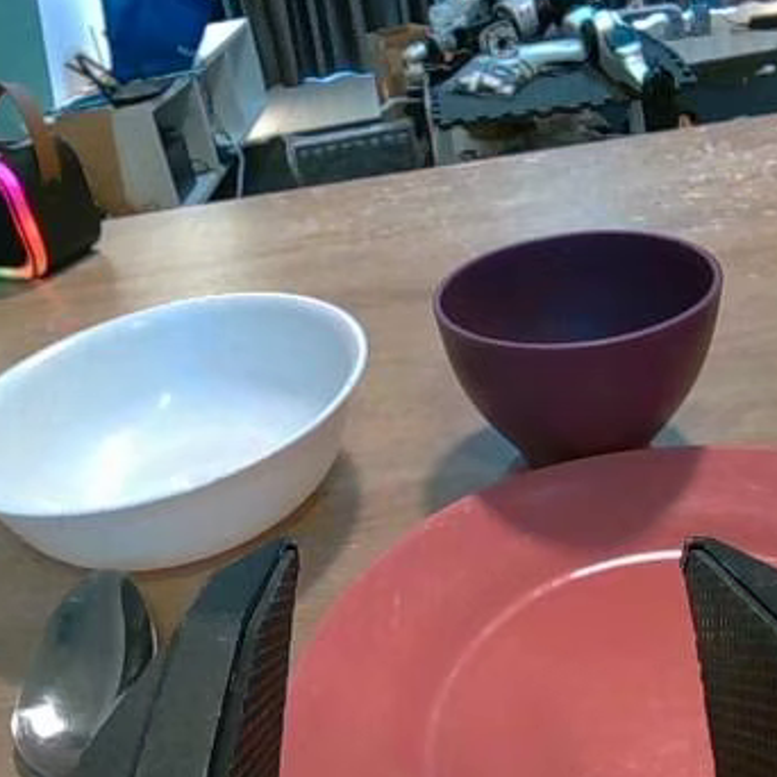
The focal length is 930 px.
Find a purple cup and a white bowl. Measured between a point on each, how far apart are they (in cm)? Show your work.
Purple cup: at (566, 316), depth ~ 35.9 cm
White bowl: at (144, 446), depth ~ 37.9 cm
Difference across the image ~ 17.7 cm
Depth difference = 37.9 - 35.9 = 2.0 cm
Distance = sqrt(difference across the image**2 + depth difference**2) = sqrt(17.7**2 + 2.0**2) = 17.8 cm
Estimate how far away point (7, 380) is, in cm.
36.7
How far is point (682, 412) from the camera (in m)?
0.34
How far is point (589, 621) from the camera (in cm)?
25.3
